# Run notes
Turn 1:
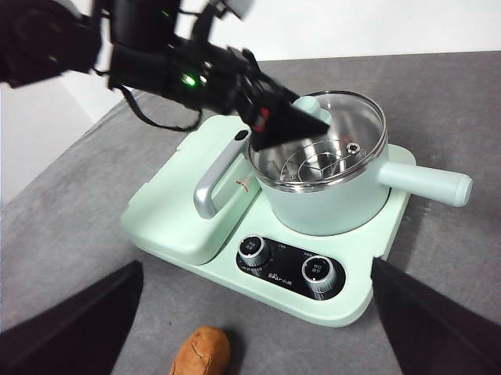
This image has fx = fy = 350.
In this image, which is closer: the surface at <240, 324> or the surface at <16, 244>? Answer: The surface at <240, 324>
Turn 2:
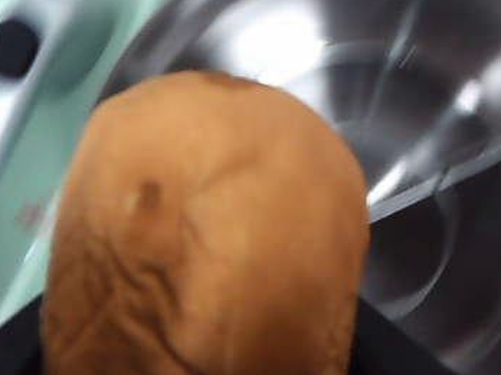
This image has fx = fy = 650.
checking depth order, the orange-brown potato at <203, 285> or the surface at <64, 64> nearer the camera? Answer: The orange-brown potato at <203, 285>
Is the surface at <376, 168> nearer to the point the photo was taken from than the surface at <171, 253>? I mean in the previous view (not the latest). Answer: Yes
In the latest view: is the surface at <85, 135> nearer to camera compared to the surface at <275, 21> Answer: Yes
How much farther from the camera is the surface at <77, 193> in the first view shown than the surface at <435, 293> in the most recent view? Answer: 0.495 m
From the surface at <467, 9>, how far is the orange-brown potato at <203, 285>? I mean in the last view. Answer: 0.153 m
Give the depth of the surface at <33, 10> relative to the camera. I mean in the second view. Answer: 0.182 m
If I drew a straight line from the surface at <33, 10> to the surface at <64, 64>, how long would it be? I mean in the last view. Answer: 0.018 m
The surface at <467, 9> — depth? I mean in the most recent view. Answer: 0.196 m
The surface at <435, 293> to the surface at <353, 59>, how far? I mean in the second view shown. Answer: 0.090 m
